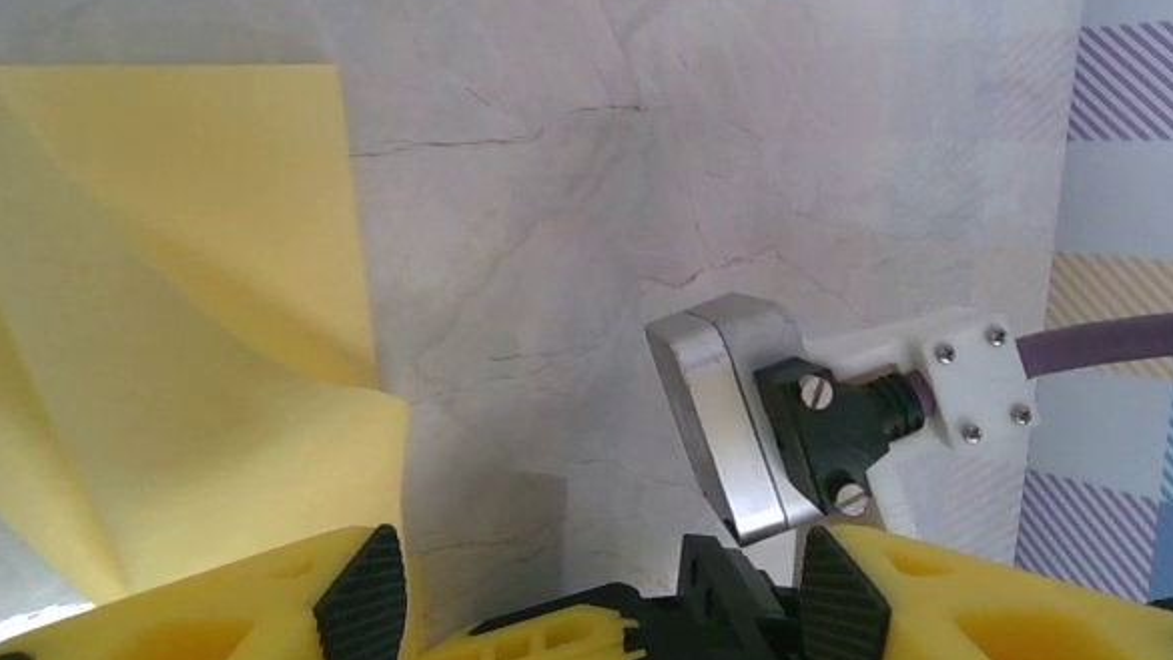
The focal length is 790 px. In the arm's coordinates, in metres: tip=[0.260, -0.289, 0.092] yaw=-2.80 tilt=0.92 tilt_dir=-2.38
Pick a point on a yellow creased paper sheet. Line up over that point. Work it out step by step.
Yellow creased paper sheet: pixel (175, 418)
Spot straight below the gripper: (279, 437)
Offset right in the image ≈ -0.017 m
Offset up in the image ≈ 0.007 m
Image right, in the arm's axes = (cos(yaw), sin(yaw)) = (cos(-2.80), sin(-2.80)) = (-0.942, -0.335)
Image up, in the arm's axes = (-sin(yaw), cos(yaw)) = (0.335, -0.942)
Move = offset right × image right + offset up × image up = -0.017 × (-0.942, -0.335) + 0.007 × (0.335, -0.942) = (0.018, -0.001) m
New position = tip + move = (0.260, -0.289) + (0.018, -0.001) = (0.278, -0.290) m
Distance to move = √(0.018² + (-0.001)²) = 0.018 m
Lined up already (within 0.02 m)? 0.018 < 0.02, so yes
